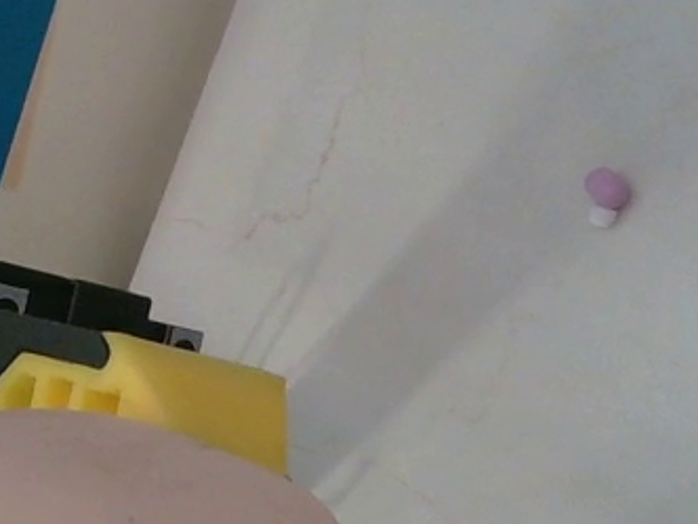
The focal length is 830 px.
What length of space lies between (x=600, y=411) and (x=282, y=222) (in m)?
0.284

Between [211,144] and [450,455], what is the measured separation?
0.367 metres

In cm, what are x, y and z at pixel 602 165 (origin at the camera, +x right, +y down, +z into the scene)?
(12.0, -4.5, 42.2)

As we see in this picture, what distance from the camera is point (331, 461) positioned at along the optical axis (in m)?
0.509

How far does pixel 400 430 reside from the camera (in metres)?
0.475

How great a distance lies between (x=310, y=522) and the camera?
0.093 m

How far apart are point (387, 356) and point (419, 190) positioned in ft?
0.330

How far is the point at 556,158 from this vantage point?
442 millimetres

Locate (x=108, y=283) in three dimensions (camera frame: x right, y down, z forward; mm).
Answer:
(-239, 20, 803)

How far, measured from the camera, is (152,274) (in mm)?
728

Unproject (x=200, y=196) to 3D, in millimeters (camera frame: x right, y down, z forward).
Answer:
(-125, -54, 696)

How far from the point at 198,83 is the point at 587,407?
522 mm

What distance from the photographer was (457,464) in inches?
17.30

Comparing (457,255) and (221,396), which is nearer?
(221,396)

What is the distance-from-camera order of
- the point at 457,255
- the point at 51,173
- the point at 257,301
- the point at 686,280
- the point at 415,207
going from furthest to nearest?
the point at 51,173 > the point at 257,301 > the point at 415,207 > the point at 457,255 > the point at 686,280

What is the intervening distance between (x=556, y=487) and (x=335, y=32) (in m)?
0.355

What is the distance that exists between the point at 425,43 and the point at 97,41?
32.4cm

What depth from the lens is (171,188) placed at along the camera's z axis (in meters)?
0.738

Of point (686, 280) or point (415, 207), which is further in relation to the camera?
point (415, 207)

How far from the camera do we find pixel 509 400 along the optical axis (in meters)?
0.427

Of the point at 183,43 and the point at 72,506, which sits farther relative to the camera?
the point at 183,43

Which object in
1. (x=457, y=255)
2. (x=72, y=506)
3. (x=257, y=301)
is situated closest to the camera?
(x=72, y=506)

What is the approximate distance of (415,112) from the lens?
528 mm
